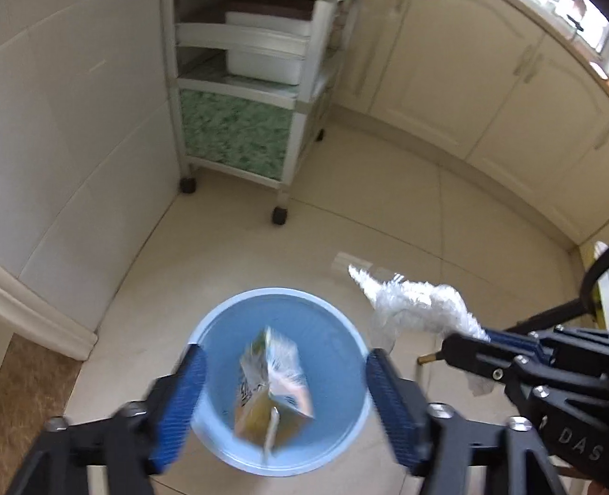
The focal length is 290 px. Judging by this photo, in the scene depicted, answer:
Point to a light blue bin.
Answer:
(333,325)

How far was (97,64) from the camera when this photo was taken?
0.34 m

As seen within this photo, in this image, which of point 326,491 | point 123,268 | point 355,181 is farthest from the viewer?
point 355,181

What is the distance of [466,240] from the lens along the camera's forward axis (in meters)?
0.97

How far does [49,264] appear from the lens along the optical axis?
386 millimetres

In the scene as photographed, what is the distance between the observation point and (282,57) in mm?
510

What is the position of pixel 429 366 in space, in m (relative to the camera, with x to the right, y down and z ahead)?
(0.338, 0.305, 0.699)

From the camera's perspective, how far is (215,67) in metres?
0.60

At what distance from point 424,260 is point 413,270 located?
0.06 meters

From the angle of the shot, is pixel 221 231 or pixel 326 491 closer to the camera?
pixel 326 491

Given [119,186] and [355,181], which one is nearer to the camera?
[119,186]

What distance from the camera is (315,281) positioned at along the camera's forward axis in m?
0.77

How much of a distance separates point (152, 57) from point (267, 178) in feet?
1.41

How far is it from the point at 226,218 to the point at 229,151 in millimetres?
191

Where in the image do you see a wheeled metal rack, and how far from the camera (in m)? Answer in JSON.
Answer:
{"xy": [255, 90], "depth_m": 0.560}

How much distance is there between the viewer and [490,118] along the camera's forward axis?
873mm

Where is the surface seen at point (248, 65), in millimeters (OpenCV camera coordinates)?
(-113, -398, 557)

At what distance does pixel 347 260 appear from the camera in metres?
0.81

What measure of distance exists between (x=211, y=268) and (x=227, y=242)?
3.31 inches

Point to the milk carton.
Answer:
[272, 388]
